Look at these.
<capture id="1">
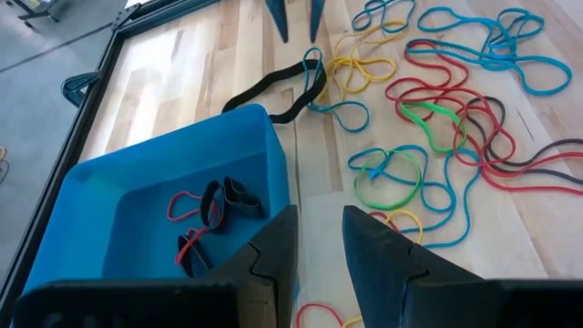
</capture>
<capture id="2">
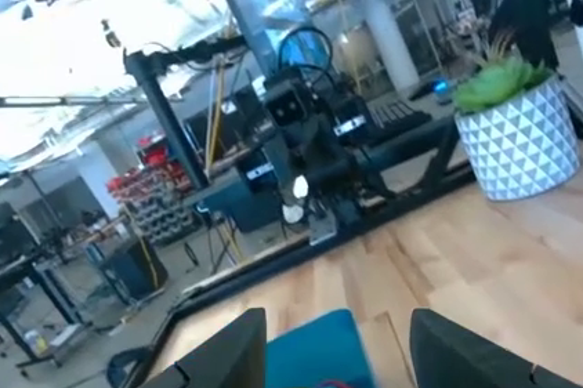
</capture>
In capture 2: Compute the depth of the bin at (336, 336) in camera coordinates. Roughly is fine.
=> Relative to the camera, the bin at (336, 336) sits at a depth of 41 cm.
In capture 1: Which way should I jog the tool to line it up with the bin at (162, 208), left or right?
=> The lateral correction needed for the bin at (162, 208) is to the left.
